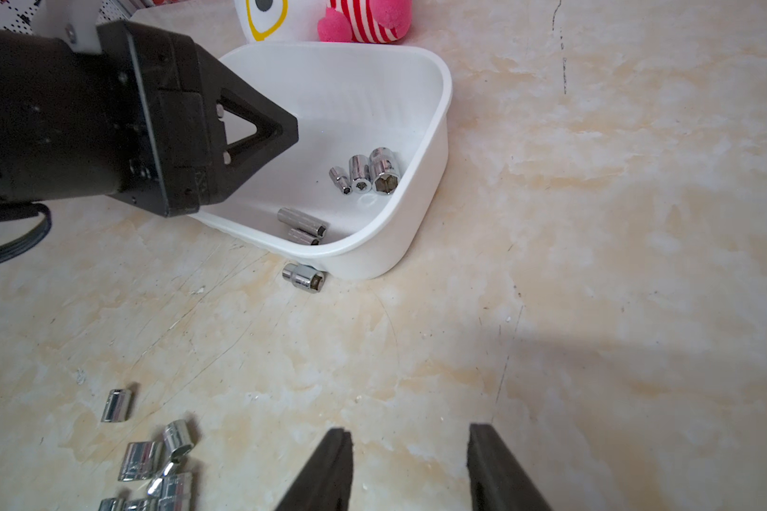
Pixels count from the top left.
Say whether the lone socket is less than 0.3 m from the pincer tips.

Yep

